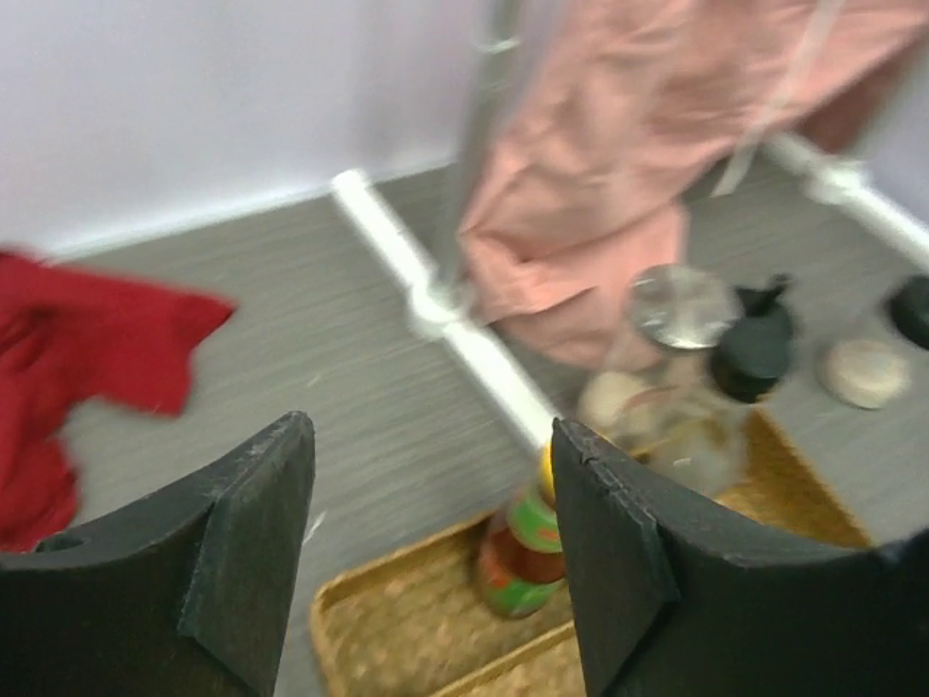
closer to TCP (the sauce bottle at x=520, y=562/the pink garment at x=665, y=68) = sauce bottle
